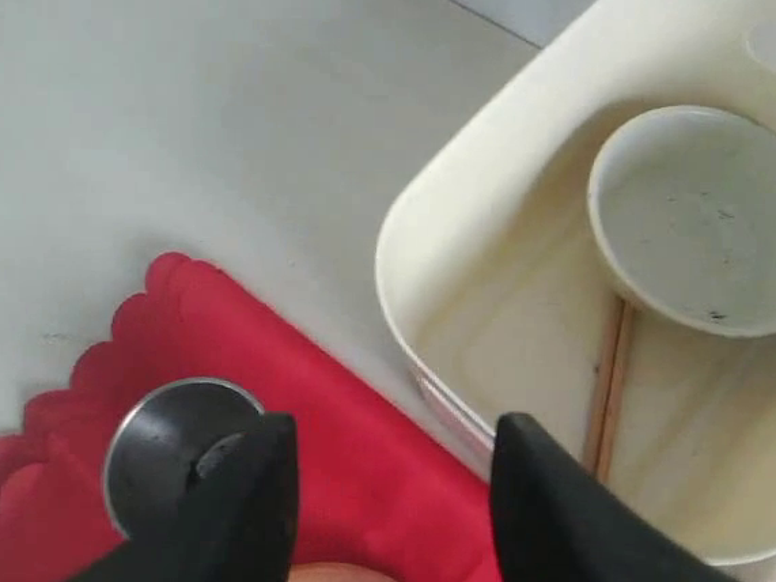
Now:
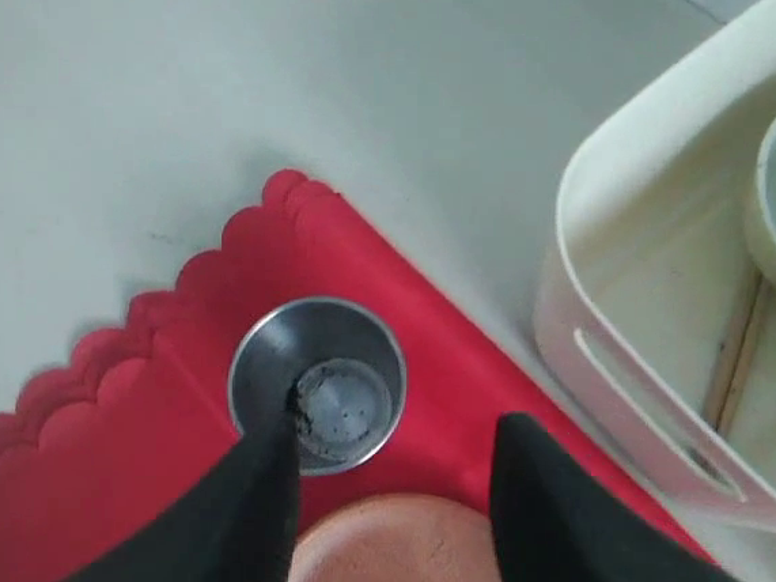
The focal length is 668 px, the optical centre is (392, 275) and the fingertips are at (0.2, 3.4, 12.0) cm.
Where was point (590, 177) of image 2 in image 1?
[420, 231]
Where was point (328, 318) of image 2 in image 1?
[205, 399]
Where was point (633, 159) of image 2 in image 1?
[468, 206]
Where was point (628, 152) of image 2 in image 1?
[458, 202]
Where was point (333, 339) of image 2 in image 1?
[219, 418]
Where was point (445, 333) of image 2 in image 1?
[334, 394]
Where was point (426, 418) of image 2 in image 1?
[320, 482]
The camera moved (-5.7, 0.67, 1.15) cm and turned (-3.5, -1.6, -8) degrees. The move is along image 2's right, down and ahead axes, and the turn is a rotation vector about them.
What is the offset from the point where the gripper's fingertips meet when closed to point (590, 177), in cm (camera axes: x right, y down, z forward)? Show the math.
Same point in image 1: (420, 231)
Lens distortion: small
With the camera's turn undone = (420, 231) rotated by (3.5, 1.6, 8) degrees = (448, 195)
Parallax in x = 448 - 590 = -142 px
Pixels from centre = 448 - 392 = 56 px
Depth = (focal length × move right - pixels from centre × move ahead) / parallax = (668 × (-5.7) - 56 × 1.15) / (-142) = (-3807.6 - 64.4) / (-142) = -3872 / (-142) = 27.3 cm
Right of the camera = (x - centre x) × depth / focal length = (590 - 392) × 27.3 / 668 = 8.1 cm
Down from the camera = (y - centre y) × depth / focal length = (177 - 275) × 27.3 / 668 = -4.0 cm
Offset = (right, down, depth) - fingertips = (8.1, -4.0, 27.3) - (0.2, 3.4, 12.0) = (7.9, -7.4, 15.3) cm
Would closing now pinch that exact spot? no
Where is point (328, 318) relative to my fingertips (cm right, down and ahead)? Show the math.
Same point in image 1: (205, 399)
Lens distortion: small
With the camera's turn undone = (205, 399) rotated by (3.5, 1.6, 8) degrees = (214, 331)
Parallax in x = 214 - 328 = -114 px
Pixels from centre = 214 - 392 = -178 px
Depth = (focal length × move right - pixels from centre × move ahead) / parallax = (668 × (-5.7) - (-178) × 1.15) / (-114) = (-3807.6 - (-204.7)) / (-114) = -3602.9 / (-114) = 31.6 cm
Right of the camera = (x - centre x) × depth / focal length = (328 - 392) × 31.6 / 668 = -3.0 cm
Down from the camera = (y - centre y) × depth / focal length = (318 - 275) × 31.6 / 668 = 2.0 cm
Offset = (right, down, depth) - fingertips = (-3.0, 2.0, 31.6) - (0.2, 3.4, 12.0) = (-3.2, -1.4, 19.6) cm
Would closing now pinch that exact spot? no
